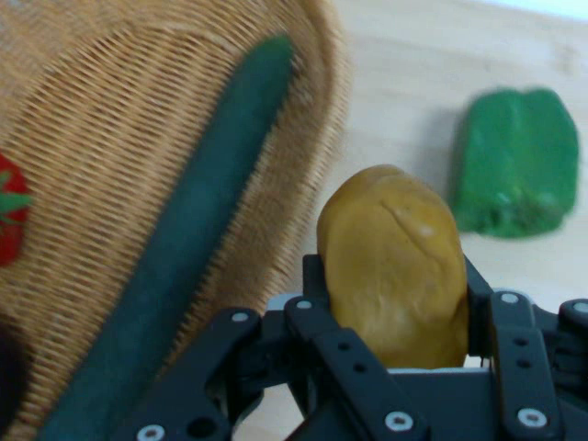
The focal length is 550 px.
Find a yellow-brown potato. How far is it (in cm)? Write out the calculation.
Position in the image: (393, 266)
Endpoints: (325, 279), (463, 259)
Size in pixels = √((463 - 325)² + (279 - 259)²) = 139 px
Physical size ≈ 4.1 cm
Depth = focal length · physical size / size in pixels = 550 · 4.1 / 139 = 16.2 cm
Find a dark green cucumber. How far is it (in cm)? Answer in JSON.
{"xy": [192, 248], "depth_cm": 30.3}
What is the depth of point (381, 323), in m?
0.153
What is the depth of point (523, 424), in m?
0.092
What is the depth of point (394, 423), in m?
0.095
